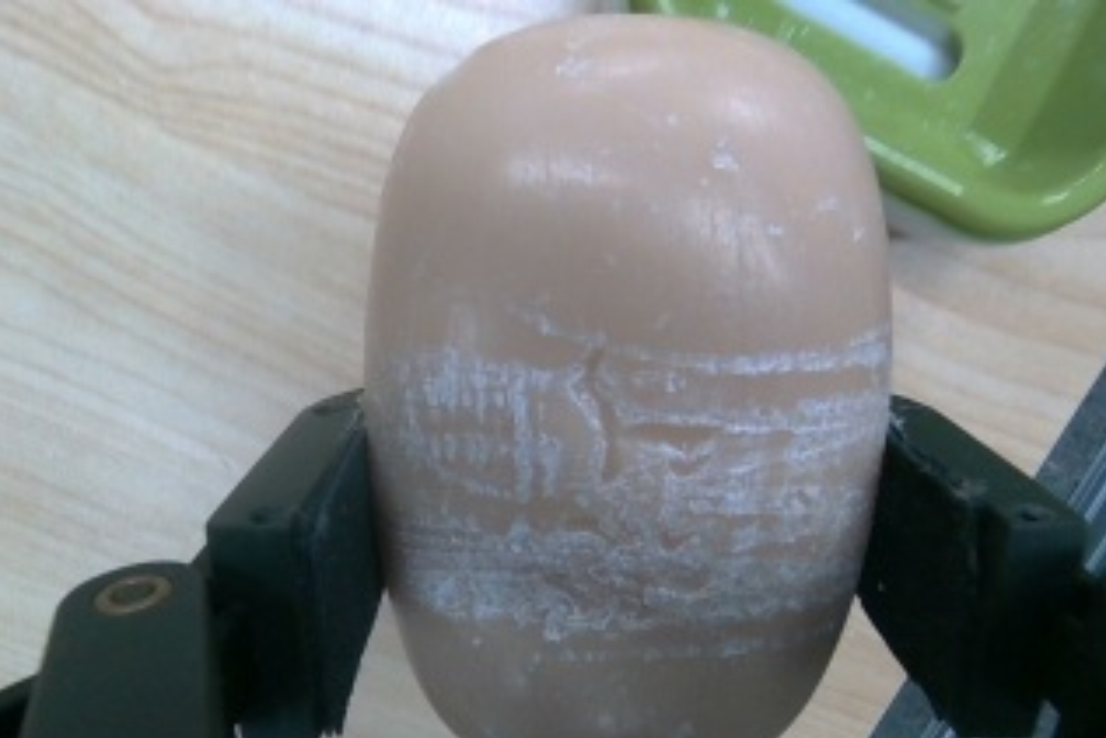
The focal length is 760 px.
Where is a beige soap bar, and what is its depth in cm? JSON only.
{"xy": [628, 327], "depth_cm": 6.9}
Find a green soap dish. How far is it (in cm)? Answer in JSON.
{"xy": [1009, 96], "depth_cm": 14.4}
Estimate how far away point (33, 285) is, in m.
0.152
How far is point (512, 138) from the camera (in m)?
0.068
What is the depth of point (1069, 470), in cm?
94.8
